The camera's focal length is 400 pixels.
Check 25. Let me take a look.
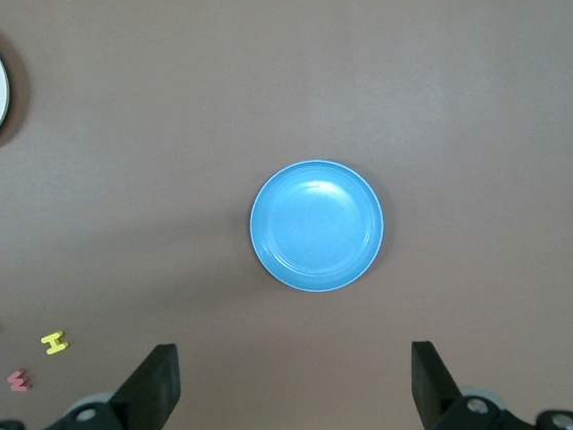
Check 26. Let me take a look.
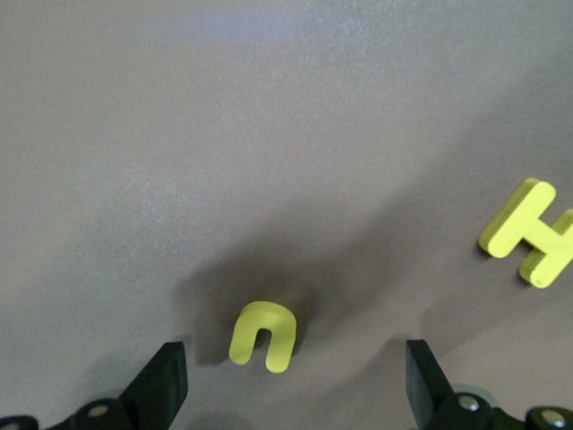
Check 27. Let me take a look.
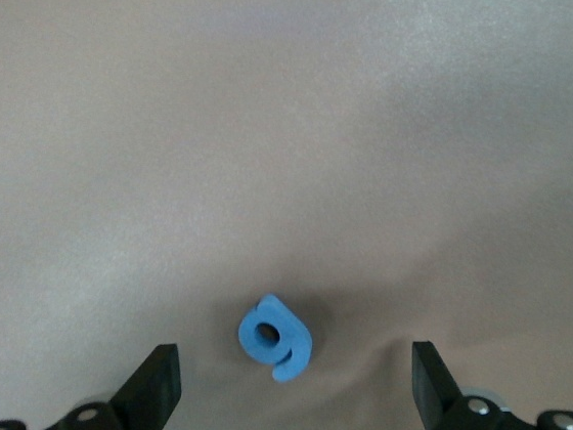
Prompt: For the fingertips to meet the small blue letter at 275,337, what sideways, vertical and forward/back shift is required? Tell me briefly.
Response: Estimate: 0.9 centimetres left, 0.1 centimetres up and 0.8 centimetres forward.

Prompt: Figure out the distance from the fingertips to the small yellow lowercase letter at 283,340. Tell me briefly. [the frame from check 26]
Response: 1.7 centimetres.

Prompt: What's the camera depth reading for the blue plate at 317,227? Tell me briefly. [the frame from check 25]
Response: Estimated at 60.9 centimetres.

